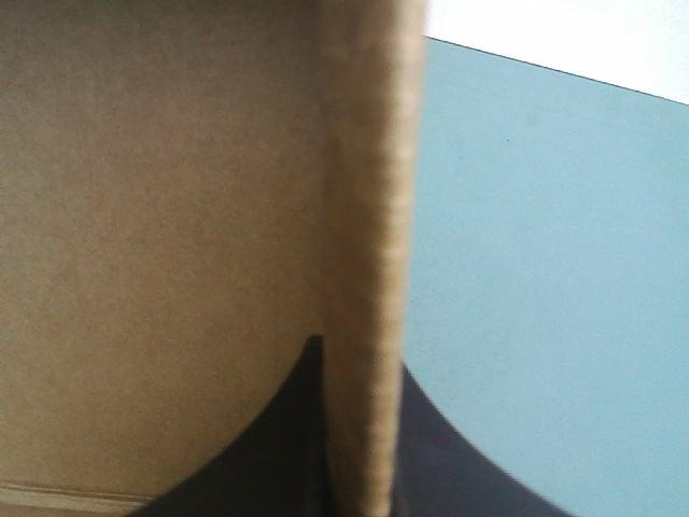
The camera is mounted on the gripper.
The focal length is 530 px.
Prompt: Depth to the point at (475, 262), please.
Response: 48.3 centimetres

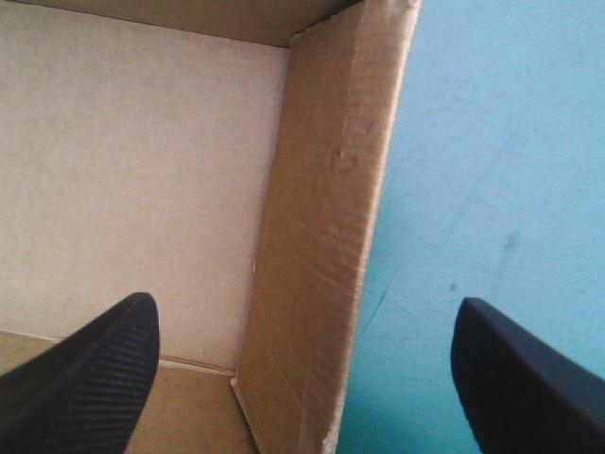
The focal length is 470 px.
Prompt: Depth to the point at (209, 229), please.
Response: 24.4 centimetres

